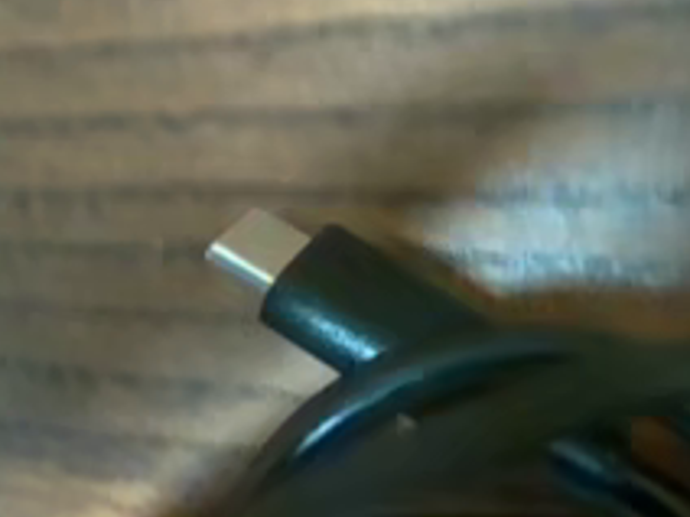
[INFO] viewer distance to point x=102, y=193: 11.1 cm.
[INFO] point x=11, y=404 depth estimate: 11.7 cm.
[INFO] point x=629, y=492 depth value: 9.2 cm.
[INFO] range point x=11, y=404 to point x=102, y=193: 2.8 cm.
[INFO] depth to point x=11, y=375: 11.7 cm.
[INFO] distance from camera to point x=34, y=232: 11.5 cm.
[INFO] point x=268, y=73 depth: 10.3 cm.
